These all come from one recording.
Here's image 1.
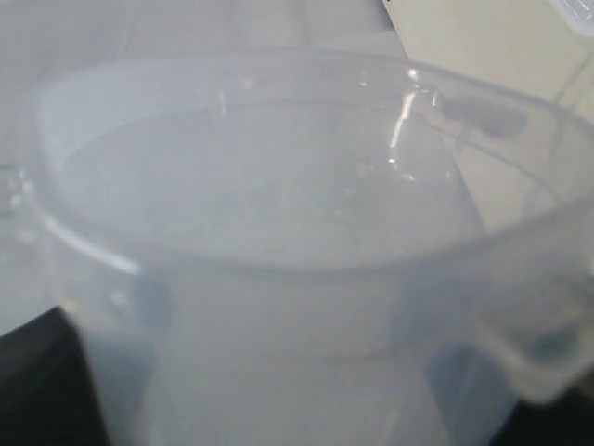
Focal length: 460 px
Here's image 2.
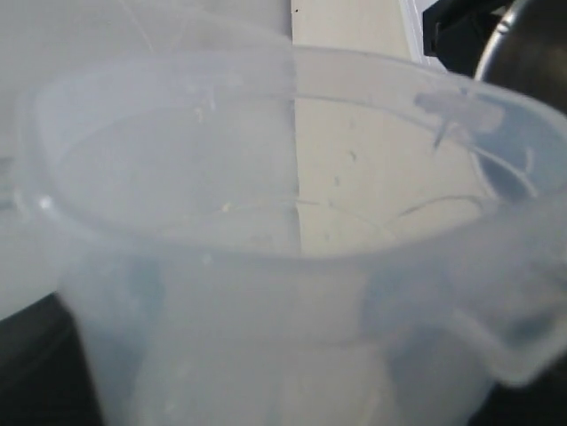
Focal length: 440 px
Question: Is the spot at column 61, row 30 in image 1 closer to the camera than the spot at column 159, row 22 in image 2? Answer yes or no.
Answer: No.

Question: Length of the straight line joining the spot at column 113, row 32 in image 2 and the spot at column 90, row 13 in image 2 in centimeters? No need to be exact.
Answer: 3

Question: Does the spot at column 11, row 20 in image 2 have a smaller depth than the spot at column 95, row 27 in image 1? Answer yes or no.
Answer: Yes.

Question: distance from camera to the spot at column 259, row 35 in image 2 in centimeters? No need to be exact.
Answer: 61

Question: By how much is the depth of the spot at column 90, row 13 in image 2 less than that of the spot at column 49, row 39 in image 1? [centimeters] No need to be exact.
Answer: 14

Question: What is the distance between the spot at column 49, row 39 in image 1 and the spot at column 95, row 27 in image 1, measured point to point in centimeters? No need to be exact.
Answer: 6

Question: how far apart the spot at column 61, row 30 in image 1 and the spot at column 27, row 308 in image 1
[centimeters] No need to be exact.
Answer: 42

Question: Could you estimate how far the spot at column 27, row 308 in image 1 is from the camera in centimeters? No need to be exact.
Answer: 47

